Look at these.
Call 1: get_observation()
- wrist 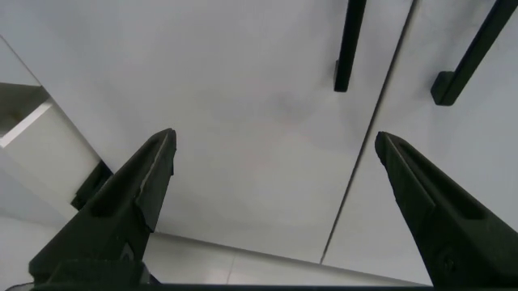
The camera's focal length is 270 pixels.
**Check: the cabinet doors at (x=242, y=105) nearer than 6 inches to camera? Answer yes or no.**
No.

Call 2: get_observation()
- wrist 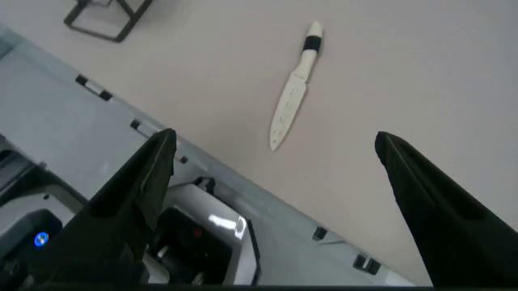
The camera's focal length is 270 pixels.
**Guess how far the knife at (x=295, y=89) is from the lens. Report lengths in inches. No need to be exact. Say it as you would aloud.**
Thirteen inches.

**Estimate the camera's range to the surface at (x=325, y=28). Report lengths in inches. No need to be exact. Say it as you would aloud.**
Fifteen inches.

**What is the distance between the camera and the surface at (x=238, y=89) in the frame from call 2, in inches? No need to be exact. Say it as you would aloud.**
Fourteen inches.

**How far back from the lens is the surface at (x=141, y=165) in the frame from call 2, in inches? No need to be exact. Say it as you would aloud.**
Four inches.

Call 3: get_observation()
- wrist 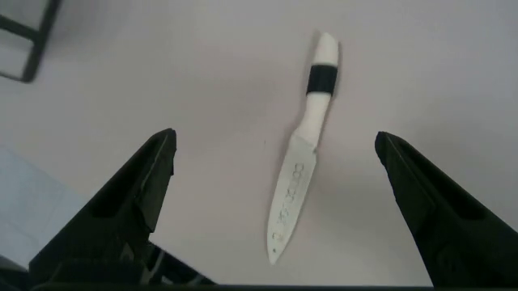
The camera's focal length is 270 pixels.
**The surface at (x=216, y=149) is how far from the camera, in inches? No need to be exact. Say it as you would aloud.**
Nine inches.

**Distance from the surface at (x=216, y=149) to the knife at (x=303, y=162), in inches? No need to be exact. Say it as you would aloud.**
Three inches.

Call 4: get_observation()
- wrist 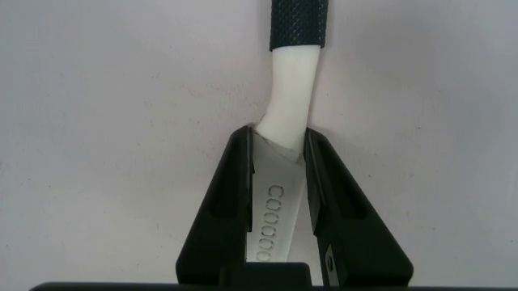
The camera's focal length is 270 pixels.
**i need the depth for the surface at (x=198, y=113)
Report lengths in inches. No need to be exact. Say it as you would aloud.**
Four inches.

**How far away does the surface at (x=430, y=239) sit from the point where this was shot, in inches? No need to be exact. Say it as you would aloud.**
Five inches.

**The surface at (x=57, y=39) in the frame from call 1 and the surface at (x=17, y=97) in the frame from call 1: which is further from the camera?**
The surface at (x=17, y=97) in the frame from call 1.

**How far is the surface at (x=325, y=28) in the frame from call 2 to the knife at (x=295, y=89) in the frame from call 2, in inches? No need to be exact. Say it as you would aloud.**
Four inches.

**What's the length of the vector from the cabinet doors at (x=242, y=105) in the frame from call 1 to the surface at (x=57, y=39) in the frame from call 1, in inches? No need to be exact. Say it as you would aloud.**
Eight inches.

